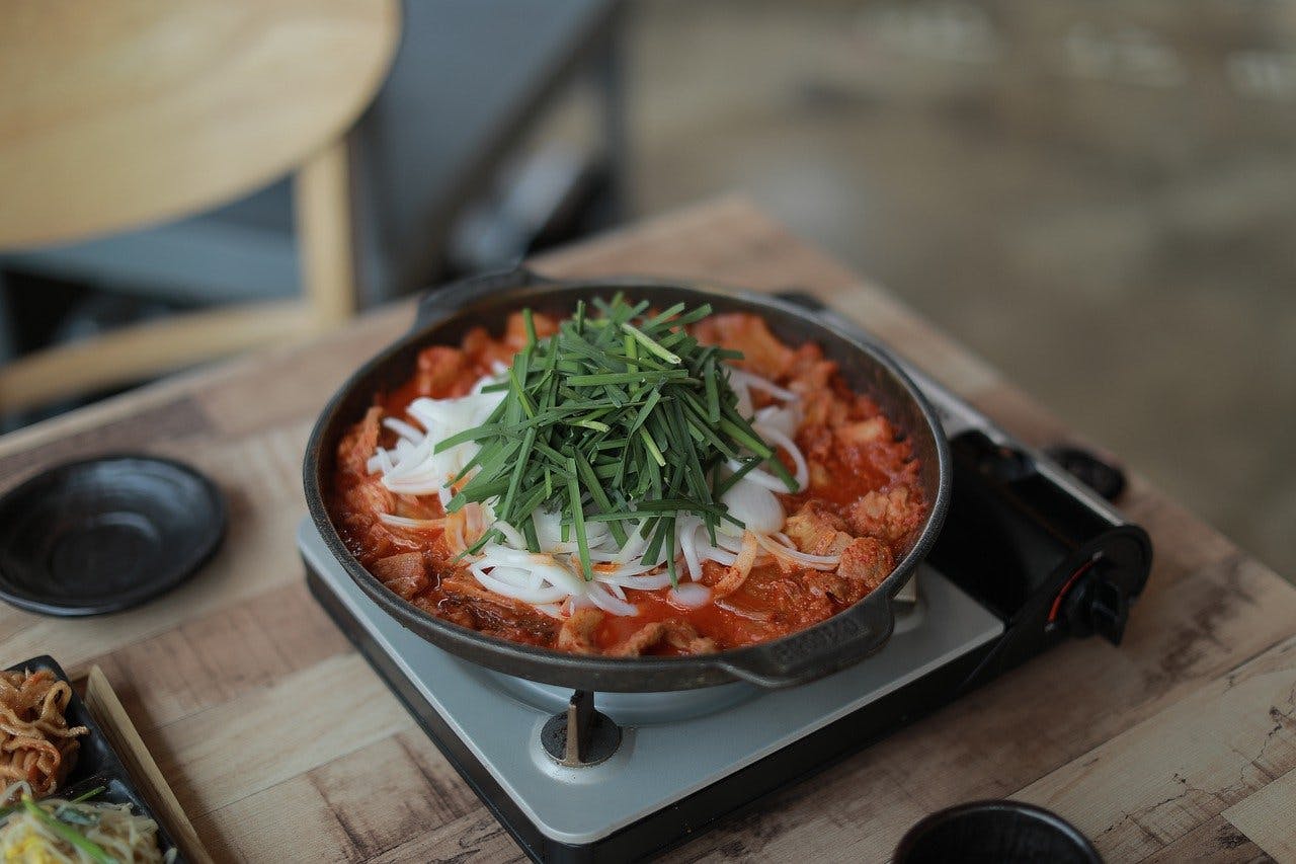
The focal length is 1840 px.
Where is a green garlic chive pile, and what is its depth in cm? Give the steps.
Location: (614, 430)
Edges: (437, 452), (735, 402)
Apparent size = sqrt((735 - 437)**2 + (452 - 402)**2) = 302 px
Physical size ~ 13.9 cm
Depth = focal length * physical size / apparent size = 1840 * 13.9 / 302 = 84.7 cm
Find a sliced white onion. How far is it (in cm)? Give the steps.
Location: (516, 590)
Edges: (468, 568), (561, 599)
Apparent size = sqrt((561 - 468)**2 + (599 - 568)**2) = 98 px
Physical size ~ 4.4 cm
Depth = focal length * physical size / apparent size = 1840 * 4.4 / 98 = 82.6 cm
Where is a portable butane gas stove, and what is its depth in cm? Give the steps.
Location: (752, 733)
Edges: (461, 766), (1147, 545)
Apparent size = sqrt((1147 - 461)**2 + (766 - 545)**2) = 721 px
Physical size ~ 33.3 cm
Depth = focal length * physical size / apparent size = 1840 * 33.3 / 721 = 85.0 cm
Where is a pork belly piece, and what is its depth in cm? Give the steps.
Location: (664, 636)
Edges: (608, 649), (713, 640)
Apparent size = sqrt((713 - 608)**2 + (649 - 640)**2) = 105 px
Physical size ~ 4.6 cm
Depth = focal length * physical size / apparent size = 1840 * 4.6 / 105 = 80.6 cm
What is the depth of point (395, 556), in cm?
84.1
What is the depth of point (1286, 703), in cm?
88.8
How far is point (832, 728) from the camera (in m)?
0.840
